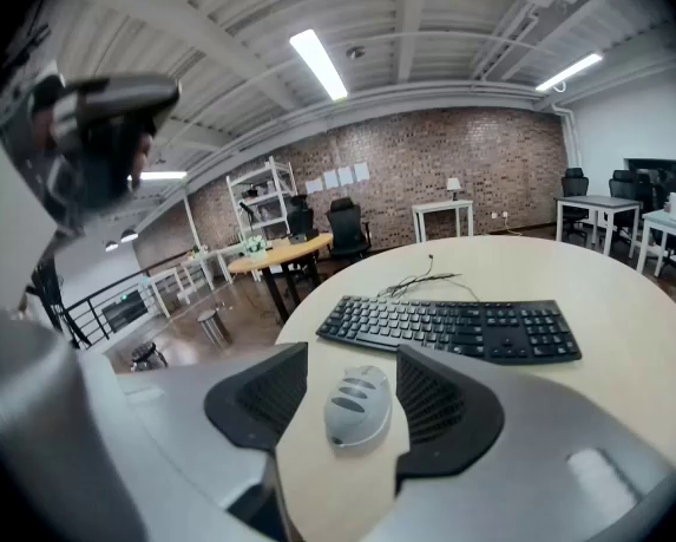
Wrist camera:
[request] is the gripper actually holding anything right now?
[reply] no, the jaws are open around a small grey striped object on the table but don't seem to be gripping it.
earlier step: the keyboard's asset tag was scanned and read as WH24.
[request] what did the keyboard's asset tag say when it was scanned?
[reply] it said WH24.
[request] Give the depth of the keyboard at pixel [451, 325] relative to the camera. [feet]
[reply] 0.9 ft.
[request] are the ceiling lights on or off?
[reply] the ceiling lights are on.
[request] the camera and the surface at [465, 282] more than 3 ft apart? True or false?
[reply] False.
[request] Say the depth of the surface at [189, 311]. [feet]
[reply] 9.6 ft.
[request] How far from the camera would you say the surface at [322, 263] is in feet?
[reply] 11.1 ft.
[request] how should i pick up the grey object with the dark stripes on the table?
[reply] close the jaws gently on its two sides and lift slowly so it doesn't slip or get squashed.
